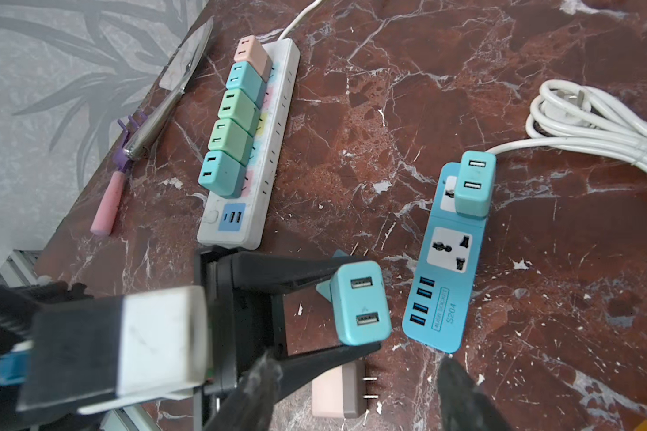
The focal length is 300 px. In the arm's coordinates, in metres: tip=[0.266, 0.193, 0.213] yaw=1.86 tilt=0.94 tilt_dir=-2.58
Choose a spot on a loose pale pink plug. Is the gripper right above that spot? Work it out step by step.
Loose pale pink plug: pixel (336, 395)
Spot straight below the gripper: (432, 357)
Offset right in the image ≈ -0.083 m
Offset up in the image ≈ -0.029 m
Image right, in the arm's axes = (cos(yaw), sin(yaw)) = (cos(1.86), sin(1.86)) = (-0.285, 0.958)
Image up, in the arm's axes = (-sin(yaw), cos(yaw)) = (-0.958, -0.285)
Move = offset right × image right + offset up × image up = -0.083 × (-0.285, 0.958) + (-0.029) × (-0.958, -0.285) = (0.051, -0.071) m
Goal = tip + move = (0.266, 0.193) + (0.051, -0.071) = (0.317, 0.122) m
Distance to move = √(0.051² + (-0.071)²) = 0.087 m
Lined up (within 0.02 m)? 0.087 ≥ 0.02, so no
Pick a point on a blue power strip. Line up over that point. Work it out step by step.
Blue power strip: pixel (444, 300)
Spot straight below the gripper: (432, 357)
Offset right in the image ≈ 0.018 m
Offset up in the image ≈ 0.042 m
Image right, in the arm's axes = (cos(yaw), sin(yaw)) = (cos(1.86), sin(1.86)) = (-0.285, 0.958)
Image up, in the arm's axes = (-sin(yaw), cos(yaw)) = (-0.958, -0.285)
Move = offset right × image right + offset up × image up = 0.018 × (-0.285, 0.958) + 0.042 × (-0.958, -0.285) = (-0.045, 0.005) m
Goal = tip + move = (0.266, 0.193) + (-0.045, 0.005) = (0.221, 0.198) m
Distance to move = √((-0.045)² + 0.005²) = 0.045 m
Already lined up (within 0.02 m)? 0.045 ≥ 0.02, so no
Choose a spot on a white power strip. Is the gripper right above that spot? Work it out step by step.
White power strip: pixel (282, 117)
Spot straight below the gripper: (432, 357)
Offset right in the image ≈ -0.178 m
Offset up in the image ≈ 0.283 m
Image right, in the arm's axes = (cos(yaw), sin(yaw)) = (cos(1.86), sin(1.86)) = (-0.285, 0.958)
Image up, in the arm's axes = (-sin(yaw), cos(yaw)) = (-0.958, -0.285)
Move = offset right × image right + offset up × image up = -0.178 × (-0.285, 0.958) + 0.283 × (-0.958, -0.285) = (-0.220, -0.251) m
Goal = tip + move = (0.266, 0.193) + (-0.220, -0.251) = (0.046, -0.058) m
Distance to move = √((-0.220)² + (-0.251)²) = 0.334 m
Lined up (within 0.02 m)? 0.334 ≥ 0.02, so no
